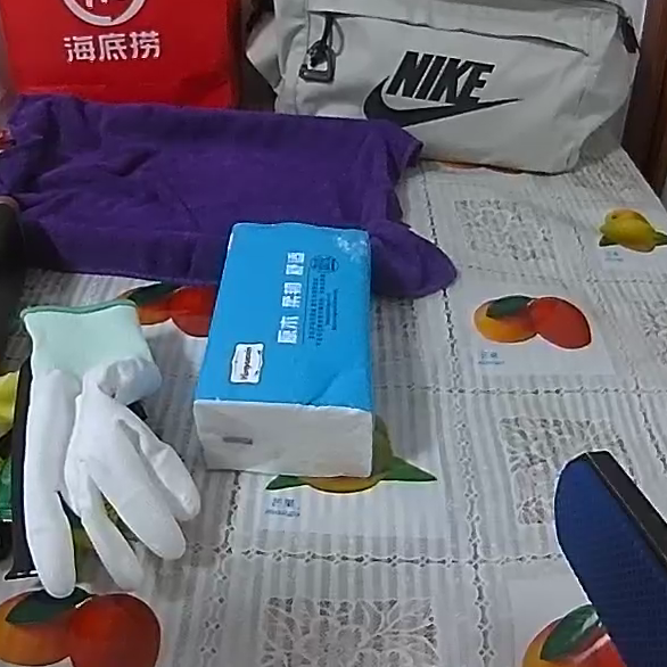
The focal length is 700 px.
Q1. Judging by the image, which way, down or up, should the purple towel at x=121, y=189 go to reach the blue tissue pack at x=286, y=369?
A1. down

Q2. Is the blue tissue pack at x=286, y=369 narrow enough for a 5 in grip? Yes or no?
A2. Yes

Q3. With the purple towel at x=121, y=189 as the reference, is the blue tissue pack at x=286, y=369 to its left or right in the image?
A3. right

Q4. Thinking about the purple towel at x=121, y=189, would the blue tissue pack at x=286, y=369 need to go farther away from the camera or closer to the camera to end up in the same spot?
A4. farther

